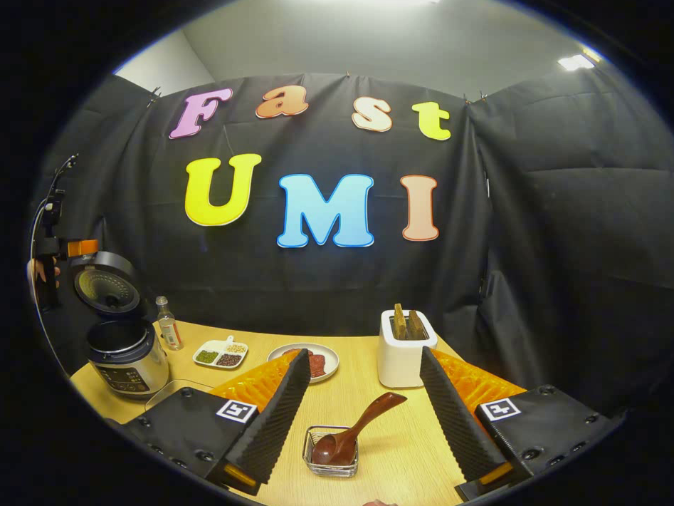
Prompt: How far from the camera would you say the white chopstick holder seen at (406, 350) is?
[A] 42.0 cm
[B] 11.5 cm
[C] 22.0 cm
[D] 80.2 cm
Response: [A]

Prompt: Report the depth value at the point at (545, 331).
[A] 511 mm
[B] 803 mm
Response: [A]

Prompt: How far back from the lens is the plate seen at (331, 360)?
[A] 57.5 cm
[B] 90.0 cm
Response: [A]

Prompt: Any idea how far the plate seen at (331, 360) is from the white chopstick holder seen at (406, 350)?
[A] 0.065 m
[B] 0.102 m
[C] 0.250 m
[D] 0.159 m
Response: [C]

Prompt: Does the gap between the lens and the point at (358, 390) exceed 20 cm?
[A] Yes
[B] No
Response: [A]

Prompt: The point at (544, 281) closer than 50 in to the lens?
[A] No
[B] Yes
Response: [B]

